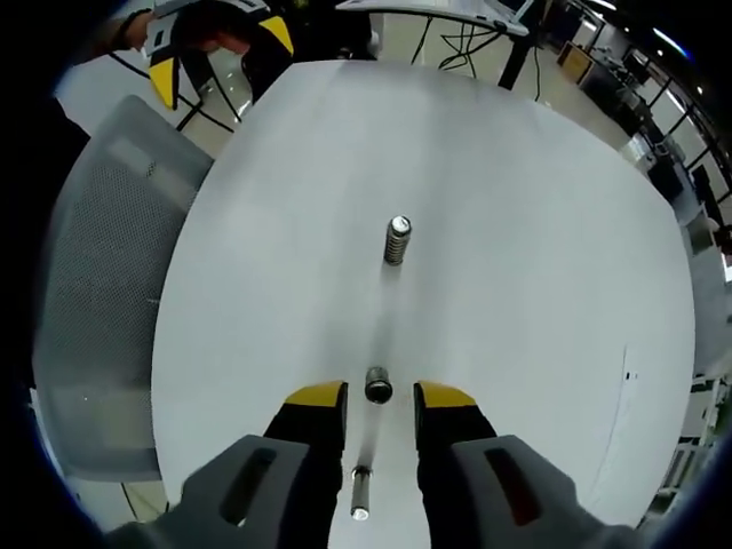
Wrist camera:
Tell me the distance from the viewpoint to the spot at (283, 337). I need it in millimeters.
The spot at (283, 337) sits about 183 millimeters away.

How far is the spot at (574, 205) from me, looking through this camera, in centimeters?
Roughly 23.2 centimeters from the viewpoint.

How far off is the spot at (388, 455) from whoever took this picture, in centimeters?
The camera is 15.8 centimeters from the spot at (388, 455).

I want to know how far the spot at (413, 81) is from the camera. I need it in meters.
Estimated at 0.285 meters.

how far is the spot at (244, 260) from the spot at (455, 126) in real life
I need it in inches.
Roughly 11.5 inches in a straight line.

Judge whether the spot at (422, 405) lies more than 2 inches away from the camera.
Yes.

